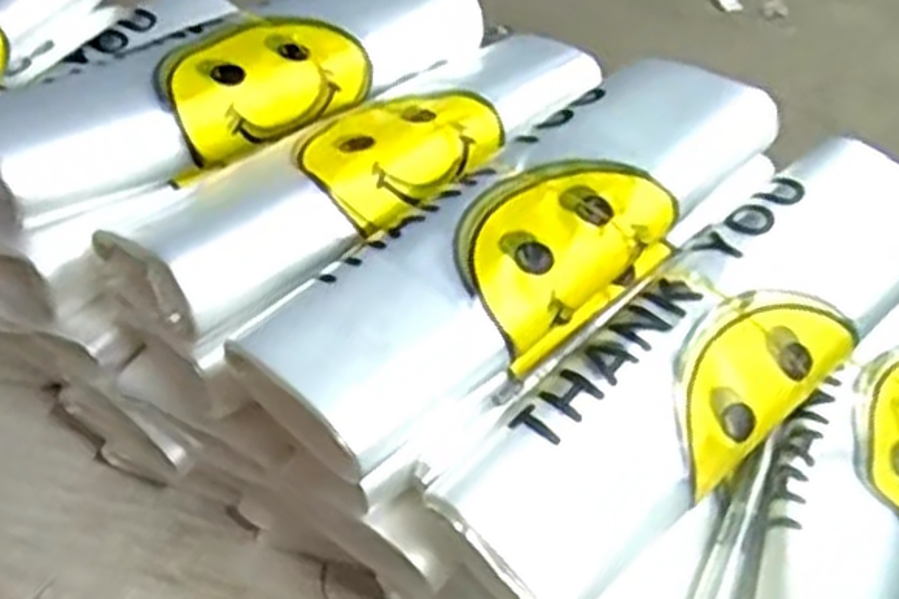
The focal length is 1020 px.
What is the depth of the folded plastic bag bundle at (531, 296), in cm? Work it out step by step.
Opposite edges: (281, 428), (767, 94)
Physical size ≈ 28.5 cm
Size in pixels = sqrt((767 - 281)^2 + (428 - 94)^2) = 590 px
Distance from the camera = focal length * physical size / size in pixels = 1020 * 28.5 / 590 = 49.3 cm
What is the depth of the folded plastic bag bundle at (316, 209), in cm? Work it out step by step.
Opposite edges: (124, 308), (599, 65)
Physical size ≈ 28.1 cm
Size in pixels = sqrt((599 - 124)^2 + (308 - 65)^2) = 534 px
Distance from the camera = focal length * physical size / size in pixels = 1020 * 28.1 / 534 = 53.7 cm
